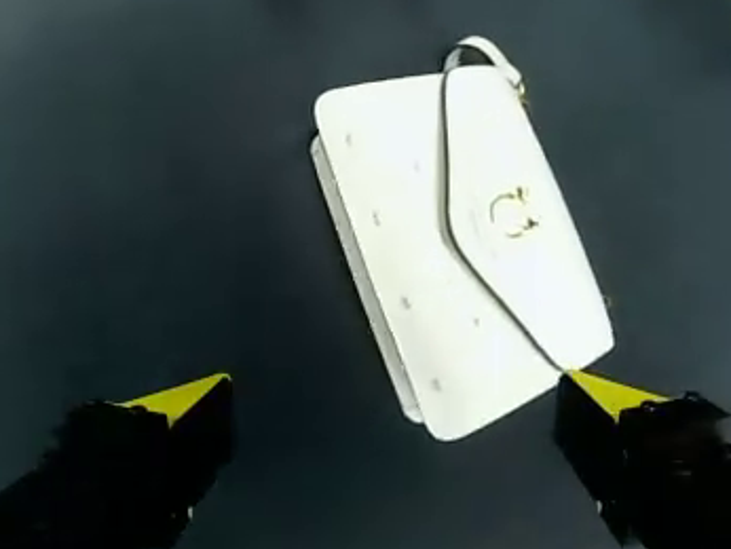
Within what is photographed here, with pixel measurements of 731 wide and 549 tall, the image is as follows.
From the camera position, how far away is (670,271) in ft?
1.006

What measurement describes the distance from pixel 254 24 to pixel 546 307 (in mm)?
289

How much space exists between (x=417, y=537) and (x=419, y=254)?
188 mm

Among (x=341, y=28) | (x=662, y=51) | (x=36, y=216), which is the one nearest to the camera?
(x=36, y=216)

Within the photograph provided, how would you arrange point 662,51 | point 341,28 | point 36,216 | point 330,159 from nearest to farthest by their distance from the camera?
point 330,159
point 36,216
point 341,28
point 662,51

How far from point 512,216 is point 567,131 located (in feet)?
0.447

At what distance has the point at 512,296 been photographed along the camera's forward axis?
8.94 inches

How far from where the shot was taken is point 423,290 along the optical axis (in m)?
0.225

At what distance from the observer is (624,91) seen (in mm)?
328

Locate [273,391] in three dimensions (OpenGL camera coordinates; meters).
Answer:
(-0.056, -0.072, -0.263)

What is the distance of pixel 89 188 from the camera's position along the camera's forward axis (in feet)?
0.874

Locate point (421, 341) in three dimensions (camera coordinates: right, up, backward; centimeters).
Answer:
(2.8, -3.4, -22.2)

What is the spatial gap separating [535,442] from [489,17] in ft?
1.106

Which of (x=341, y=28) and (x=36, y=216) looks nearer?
(x=36, y=216)

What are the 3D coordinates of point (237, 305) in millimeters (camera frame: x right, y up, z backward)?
(-79, -20, -268)

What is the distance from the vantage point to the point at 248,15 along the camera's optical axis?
299mm

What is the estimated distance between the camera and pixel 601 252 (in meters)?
0.301

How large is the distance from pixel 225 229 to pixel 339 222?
0.073m

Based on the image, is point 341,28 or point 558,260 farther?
point 341,28

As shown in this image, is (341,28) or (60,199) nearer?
(60,199)

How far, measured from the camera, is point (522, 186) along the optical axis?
24.0 cm

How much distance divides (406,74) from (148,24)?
0.216m

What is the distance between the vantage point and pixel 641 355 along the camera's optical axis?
0.293 meters
